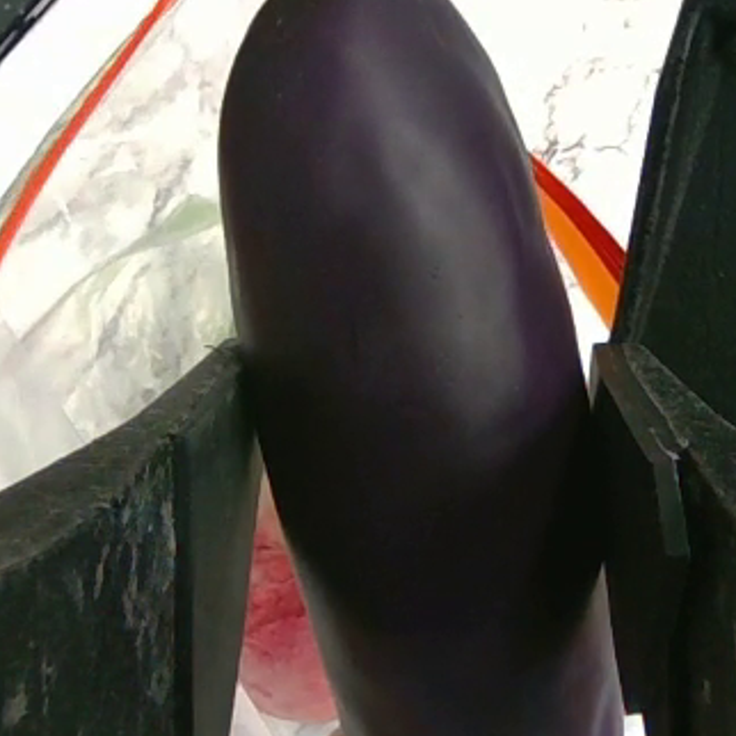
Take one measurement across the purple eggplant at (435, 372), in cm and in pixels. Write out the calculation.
Actual size ≈ 4.3 cm
Edges: (249, 399), (579, 352)
Size in pixels = sqrt((579 - 249)^2 + (399 - 352)^2) = 333 px
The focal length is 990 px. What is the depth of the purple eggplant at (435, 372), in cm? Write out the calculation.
Depth = focal length * actual size / size in pixels = 990 * 4.3 / 333 = 12.8 cm
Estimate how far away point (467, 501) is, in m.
0.121
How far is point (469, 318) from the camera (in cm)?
11.8
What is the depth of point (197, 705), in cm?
10.7
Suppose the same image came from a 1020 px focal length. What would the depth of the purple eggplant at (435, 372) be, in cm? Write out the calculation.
Depth = focal length * actual size / size in pixels = 1020 * 4.3 / 333 = 13.2 cm
